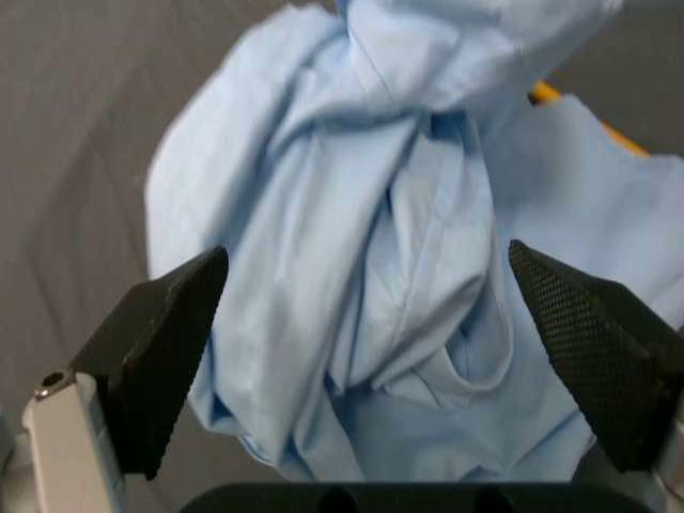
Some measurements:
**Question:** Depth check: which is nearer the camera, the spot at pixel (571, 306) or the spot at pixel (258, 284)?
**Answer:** The spot at pixel (571, 306).

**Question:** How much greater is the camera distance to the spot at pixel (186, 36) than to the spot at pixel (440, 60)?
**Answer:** Roughly 318 millimeters.

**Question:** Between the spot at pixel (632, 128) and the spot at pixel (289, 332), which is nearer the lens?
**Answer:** The spot at pixel (289, 332).

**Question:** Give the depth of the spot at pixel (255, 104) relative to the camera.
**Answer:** Roughly 178 millimeters.

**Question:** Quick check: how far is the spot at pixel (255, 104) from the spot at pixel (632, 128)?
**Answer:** Roughly 322 millimeters.

